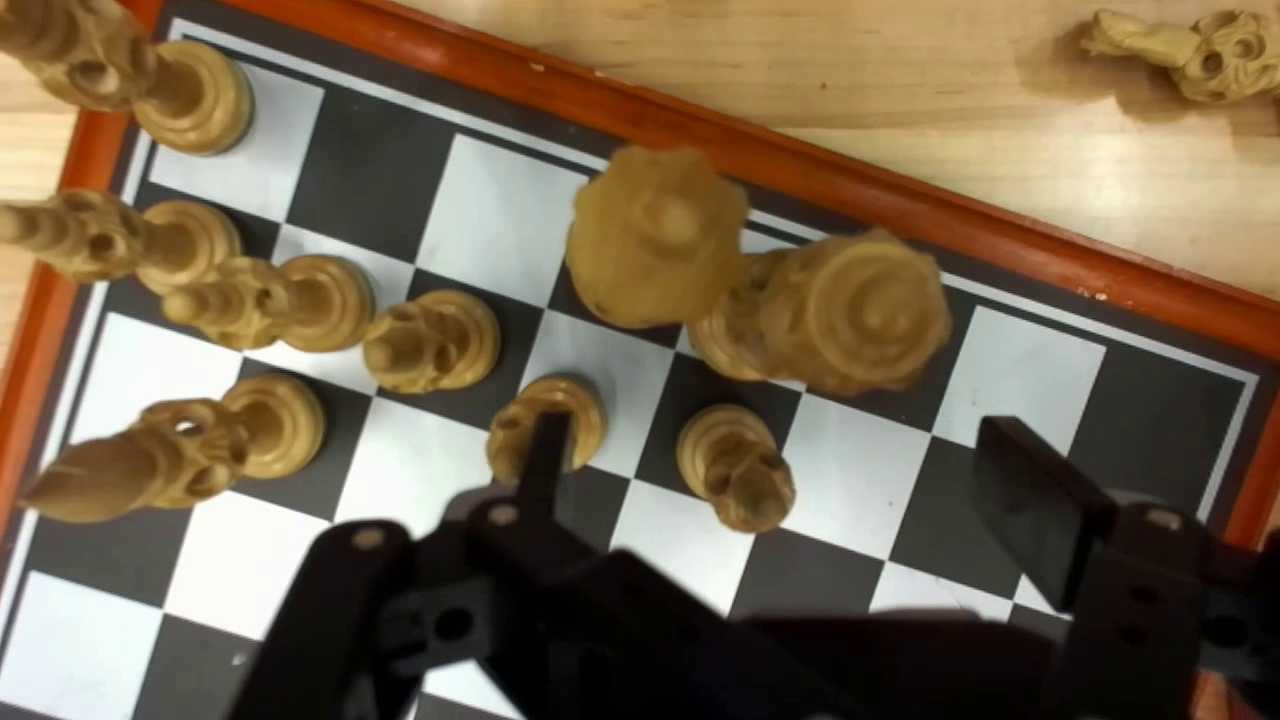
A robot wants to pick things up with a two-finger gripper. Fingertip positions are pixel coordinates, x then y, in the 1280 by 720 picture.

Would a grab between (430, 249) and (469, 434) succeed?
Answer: Yes

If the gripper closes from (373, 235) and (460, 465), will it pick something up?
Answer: Yes

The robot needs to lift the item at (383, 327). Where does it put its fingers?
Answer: [[425, 259], [448, 430]]

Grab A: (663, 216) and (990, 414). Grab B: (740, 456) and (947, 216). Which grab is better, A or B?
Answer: B

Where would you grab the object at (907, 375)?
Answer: [[787, 503], [870, 125]]

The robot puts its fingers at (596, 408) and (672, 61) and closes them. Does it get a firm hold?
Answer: Yes

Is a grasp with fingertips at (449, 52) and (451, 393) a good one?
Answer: No

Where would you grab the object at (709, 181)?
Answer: [[648, 386], [662, 93]]

